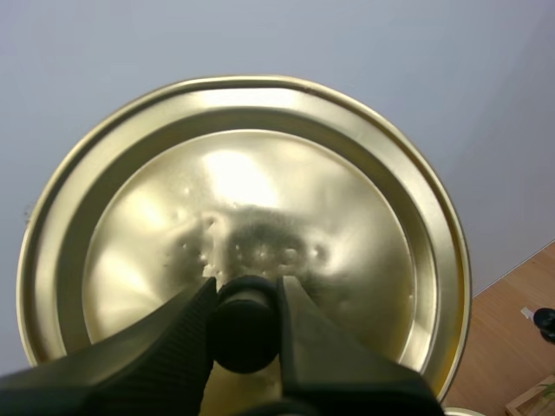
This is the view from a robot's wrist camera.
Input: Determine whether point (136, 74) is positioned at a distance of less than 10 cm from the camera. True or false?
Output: false
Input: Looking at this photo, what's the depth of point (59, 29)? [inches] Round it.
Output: roughly 9 in
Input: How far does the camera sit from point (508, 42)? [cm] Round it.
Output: roughly 34 cm
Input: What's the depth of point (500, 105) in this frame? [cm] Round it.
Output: roughly 38 cm
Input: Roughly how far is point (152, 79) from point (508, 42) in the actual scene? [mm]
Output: roughly 349 mm
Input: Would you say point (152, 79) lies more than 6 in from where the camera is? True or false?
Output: true
